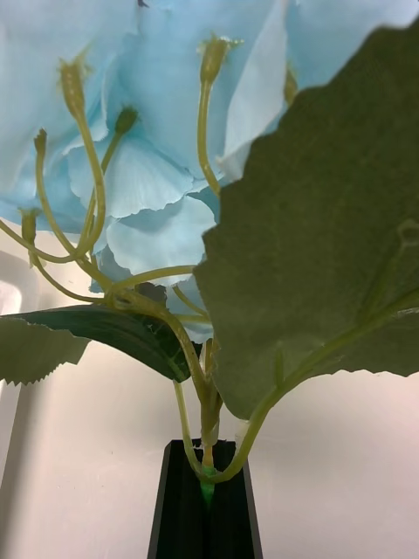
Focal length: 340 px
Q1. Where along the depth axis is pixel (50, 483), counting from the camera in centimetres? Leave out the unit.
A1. 25.3

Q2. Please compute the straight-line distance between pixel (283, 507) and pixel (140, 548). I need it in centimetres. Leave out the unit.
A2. 11.1

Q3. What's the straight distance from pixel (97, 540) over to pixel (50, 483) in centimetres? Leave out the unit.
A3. 5.4

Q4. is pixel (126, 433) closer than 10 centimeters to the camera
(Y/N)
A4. N.

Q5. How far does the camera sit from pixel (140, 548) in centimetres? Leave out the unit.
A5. 25.0

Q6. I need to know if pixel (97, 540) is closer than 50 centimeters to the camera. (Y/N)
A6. Y.

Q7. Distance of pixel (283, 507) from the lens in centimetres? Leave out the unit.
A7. 26.3

